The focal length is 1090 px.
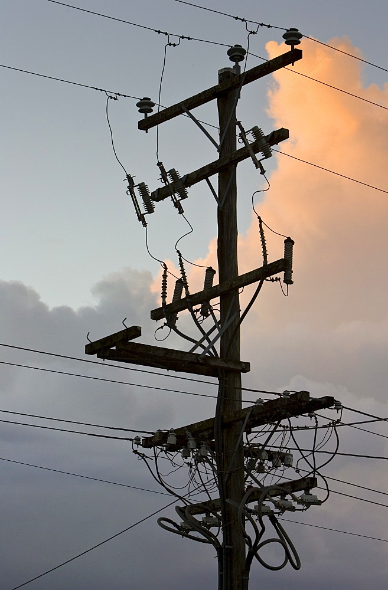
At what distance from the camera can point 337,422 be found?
15.1 meters

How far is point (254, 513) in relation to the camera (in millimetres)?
14969

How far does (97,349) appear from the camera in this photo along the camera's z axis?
1444 centimetres

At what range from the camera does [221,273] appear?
16031 mm

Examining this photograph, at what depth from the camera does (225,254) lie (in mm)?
16094

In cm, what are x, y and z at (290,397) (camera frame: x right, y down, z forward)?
(128, 136, 1450)

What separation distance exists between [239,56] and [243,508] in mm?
6930

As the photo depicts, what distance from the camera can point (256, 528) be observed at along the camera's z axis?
14.8m

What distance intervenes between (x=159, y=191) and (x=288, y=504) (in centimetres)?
510

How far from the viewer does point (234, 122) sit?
1659cm

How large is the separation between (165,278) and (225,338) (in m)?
1.24

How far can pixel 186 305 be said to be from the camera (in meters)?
15.5

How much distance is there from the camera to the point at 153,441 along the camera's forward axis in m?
16.0

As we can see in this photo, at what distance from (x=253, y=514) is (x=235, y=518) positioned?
255 millimetres

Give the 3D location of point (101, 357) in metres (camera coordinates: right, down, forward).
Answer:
(-1.23, 0.83, 14.49)

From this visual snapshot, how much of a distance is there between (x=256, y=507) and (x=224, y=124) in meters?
5.80

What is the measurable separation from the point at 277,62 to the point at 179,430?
18.5ft

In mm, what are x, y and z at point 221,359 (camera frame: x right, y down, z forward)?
(396, 915, 15539)
